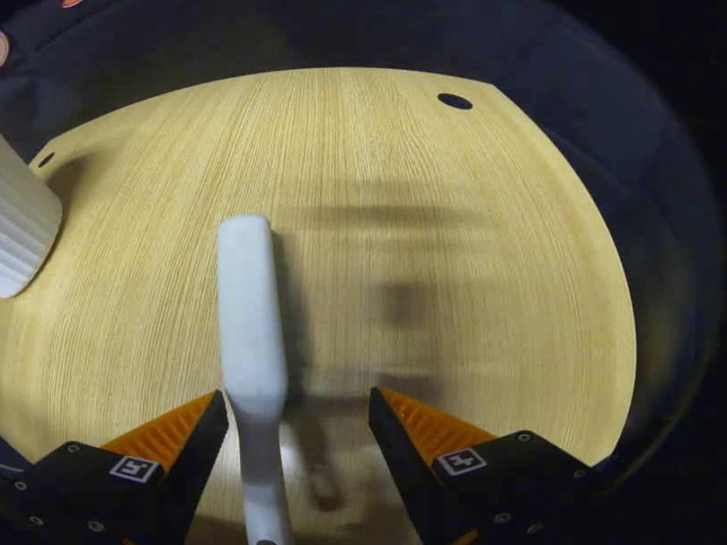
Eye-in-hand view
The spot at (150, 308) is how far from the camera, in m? The spot at (150, 308) sits about 0.170 m away.
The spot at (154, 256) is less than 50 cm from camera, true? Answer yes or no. yes
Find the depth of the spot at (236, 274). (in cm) Roughly 14.6 cm from the viewpoint.
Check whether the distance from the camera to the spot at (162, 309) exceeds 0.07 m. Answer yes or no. yes
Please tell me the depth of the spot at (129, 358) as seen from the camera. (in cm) It's roughly 15.1 cm from the lens.
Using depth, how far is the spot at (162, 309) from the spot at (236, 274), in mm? About 82 mm apart.
